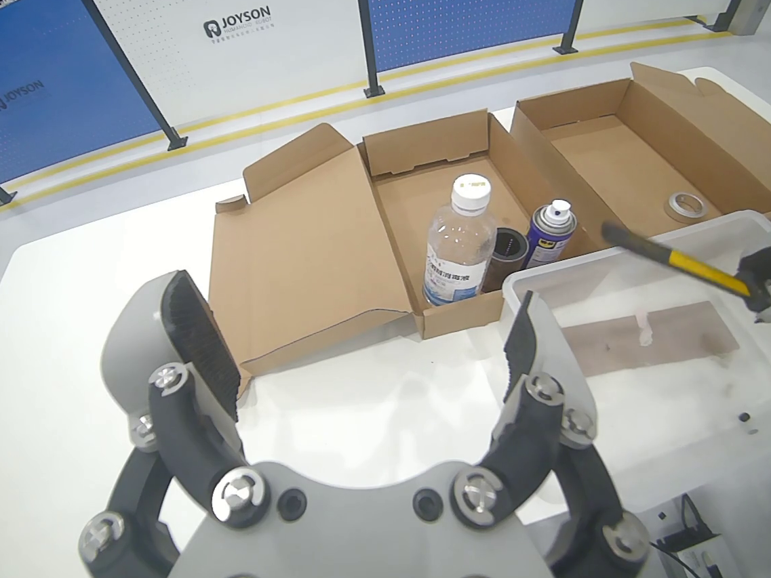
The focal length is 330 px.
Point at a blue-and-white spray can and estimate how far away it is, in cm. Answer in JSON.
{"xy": [551, 228], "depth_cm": 33.2}
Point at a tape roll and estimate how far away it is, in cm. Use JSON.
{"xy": [687, 208], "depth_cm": 43.2}
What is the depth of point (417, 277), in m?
0.435
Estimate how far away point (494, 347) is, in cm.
36.9
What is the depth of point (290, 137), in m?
2.152
